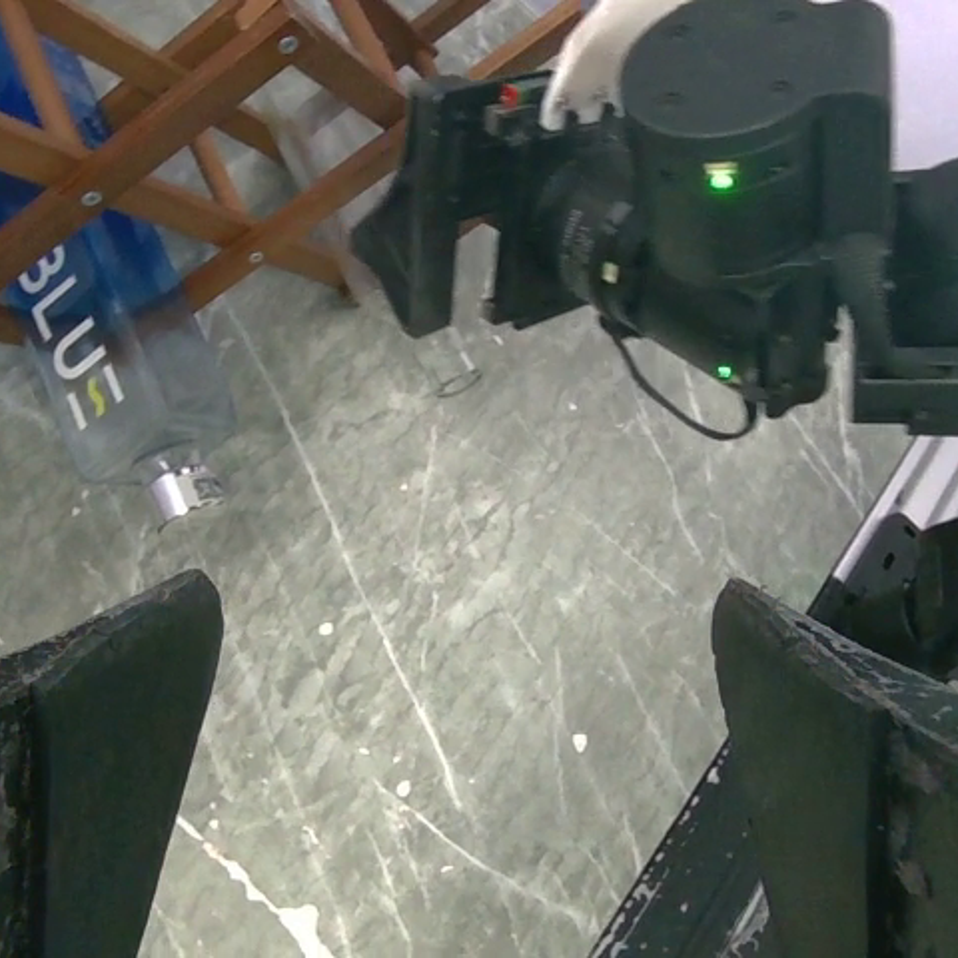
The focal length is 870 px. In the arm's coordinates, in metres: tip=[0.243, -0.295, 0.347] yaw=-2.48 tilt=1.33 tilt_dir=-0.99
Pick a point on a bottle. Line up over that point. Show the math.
Bottle: at (116, 340)
Going straight down, the gripper lands at: (262, 773)
Offset right in the image ≈ -0.097 m
Offset up in the image ≈ 0.170 m
Image right, in the arm's axes = (cos(yaw), sin(yaw)) = (cos(-2.48), sin(-2.48)) = (-0.789, -0.614)
Image up, in the arm's axes = (-sin(yaw), cos(yaw)) = (0.614, -0.789)
Move = offset right * image right + offset up * image up = -0.097 * (-0.789, -0.614) + 0.170 * (0.614, -0.789) = (0.181, -0.075) m
New position = tip + move = (0.243, -0.295) + (0.181, -0.075) = (0.424, -0.370) m
Length of the move = sqrt(0.181^2 + (-0.075)^2) = 0.196 m
Lined up to begin with (within 0.02 m)? 0.196 >= 0.02, so no
